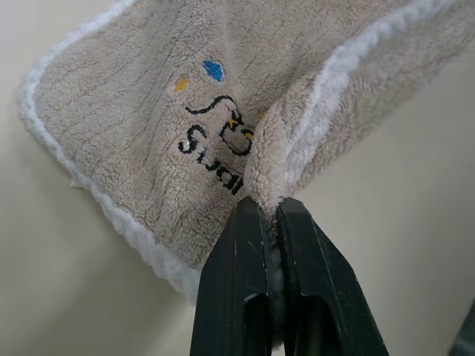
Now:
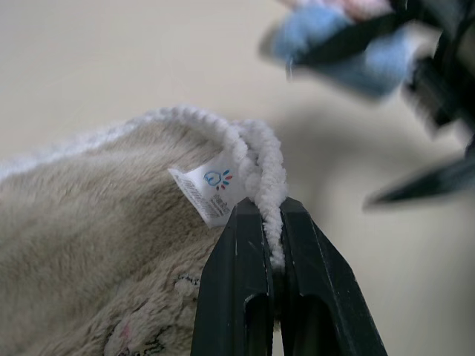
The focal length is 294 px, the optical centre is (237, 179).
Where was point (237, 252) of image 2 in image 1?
on the gripper
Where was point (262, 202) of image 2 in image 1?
moved
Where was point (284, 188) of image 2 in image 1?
moved
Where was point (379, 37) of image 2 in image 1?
out of view
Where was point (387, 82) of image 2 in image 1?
out of view
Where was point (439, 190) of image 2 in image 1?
out of view
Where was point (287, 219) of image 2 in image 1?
on the gripper
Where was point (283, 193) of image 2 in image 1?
moved
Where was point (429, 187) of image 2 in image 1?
out of view
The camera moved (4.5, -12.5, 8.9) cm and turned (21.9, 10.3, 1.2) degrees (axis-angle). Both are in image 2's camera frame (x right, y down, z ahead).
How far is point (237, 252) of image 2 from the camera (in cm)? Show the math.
In image 1: it moves with the camera, so can't triangulate
Depth ≈ 6.5 cm
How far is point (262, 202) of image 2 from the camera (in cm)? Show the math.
In image 1: it moved, so can't triangulate
Depth ≈ 7.9 cm
